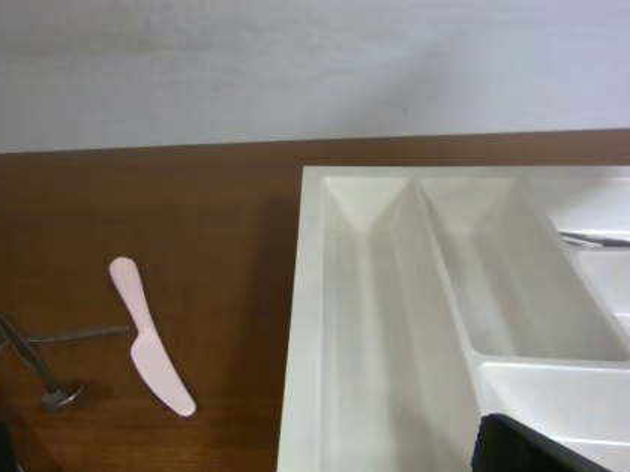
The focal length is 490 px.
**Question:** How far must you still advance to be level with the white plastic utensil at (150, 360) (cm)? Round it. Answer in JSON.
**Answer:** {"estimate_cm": 19}

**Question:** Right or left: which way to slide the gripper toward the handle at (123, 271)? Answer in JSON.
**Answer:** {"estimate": "left"}

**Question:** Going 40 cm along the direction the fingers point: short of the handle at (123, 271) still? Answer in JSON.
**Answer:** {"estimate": false}

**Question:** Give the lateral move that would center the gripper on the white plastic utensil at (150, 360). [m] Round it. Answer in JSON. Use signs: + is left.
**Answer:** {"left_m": 0.06}

